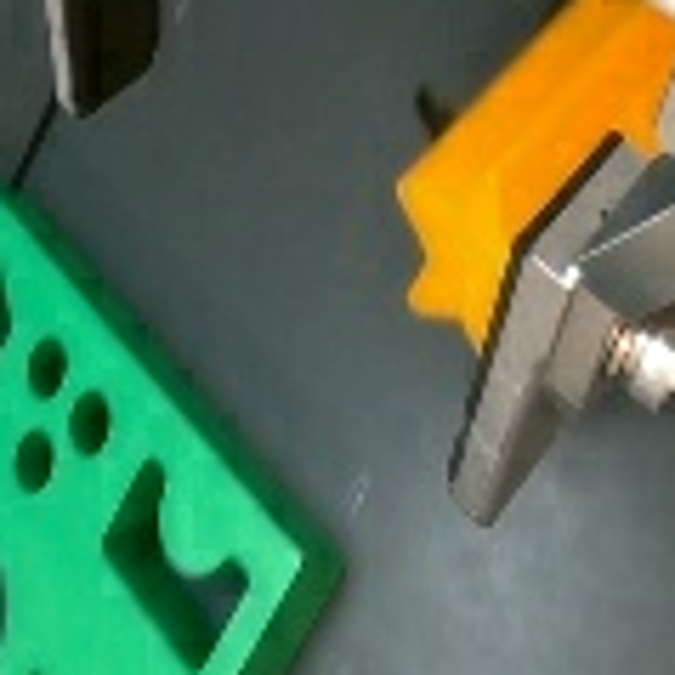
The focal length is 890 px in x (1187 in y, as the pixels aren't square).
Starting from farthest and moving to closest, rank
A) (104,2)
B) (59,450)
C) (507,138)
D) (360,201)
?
(360,201) → (59,450) → (507,138) → (104,2)

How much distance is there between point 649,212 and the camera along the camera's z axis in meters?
0.104

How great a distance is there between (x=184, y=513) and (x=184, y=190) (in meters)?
0.136

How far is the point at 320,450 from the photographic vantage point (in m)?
0.388

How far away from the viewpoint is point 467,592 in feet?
1.175

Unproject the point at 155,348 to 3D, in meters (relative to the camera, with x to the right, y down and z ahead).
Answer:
(-0.086, 0.004, 0.415)

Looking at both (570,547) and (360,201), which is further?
(360,201)

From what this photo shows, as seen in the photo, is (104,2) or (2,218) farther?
(2,218)

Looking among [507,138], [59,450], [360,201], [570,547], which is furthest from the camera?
[360,201]

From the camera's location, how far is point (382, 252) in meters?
0.394

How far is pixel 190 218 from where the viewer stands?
0.430 metres

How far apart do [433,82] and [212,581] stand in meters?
0.191

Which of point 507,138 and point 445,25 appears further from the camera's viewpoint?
point 445,25

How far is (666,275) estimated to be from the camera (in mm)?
103

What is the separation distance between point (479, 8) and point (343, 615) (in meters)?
0.202

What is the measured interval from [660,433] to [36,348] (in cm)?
25.9

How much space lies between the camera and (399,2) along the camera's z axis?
0.410 m

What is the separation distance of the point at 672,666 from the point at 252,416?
18.5cm

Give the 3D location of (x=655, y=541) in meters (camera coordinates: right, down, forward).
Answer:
(0.115, 0.057, 0.339)

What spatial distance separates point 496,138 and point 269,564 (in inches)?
5.80

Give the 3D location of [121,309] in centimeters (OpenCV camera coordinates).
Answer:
(-10.5, -1.0, 42.4)

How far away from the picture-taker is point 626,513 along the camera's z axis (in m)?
0.344

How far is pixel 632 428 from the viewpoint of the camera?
349 mm
